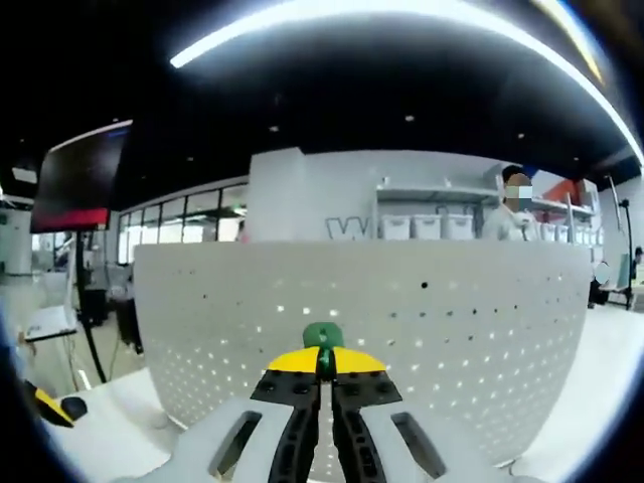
Q1. Would the hook assembly located at (323, 337) be more than 20 cm from the camera in this shot?
A1. no

Q2. The mounting plate located at (453, 322) to the hook assembly located at (323, 337), how far?
A2. 11.9 cm

Q3. Between point (404, 327) and point (411, 78), what's the distance?
A3. 220.5 cm

Q4. I'd like to know the distance between point (339, 247) and point (264, 348).
A4. 12.9 cm

Q5. Find the depth of point (264, 348).
A5. 19.5 cm

Q6. Which object has the greater depth, point (389, 169) or the mounting plate located at (453, 322)?
A6. point (389, 169)

